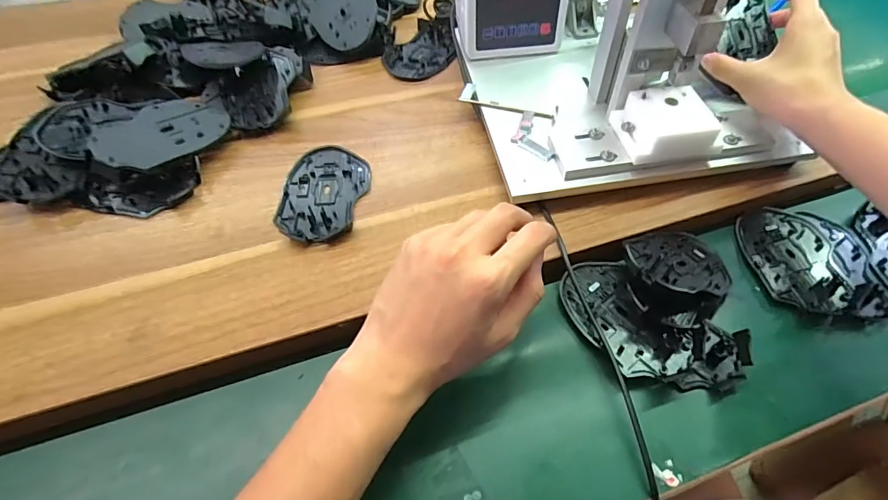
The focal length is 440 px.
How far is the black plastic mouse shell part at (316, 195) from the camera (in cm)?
40.2
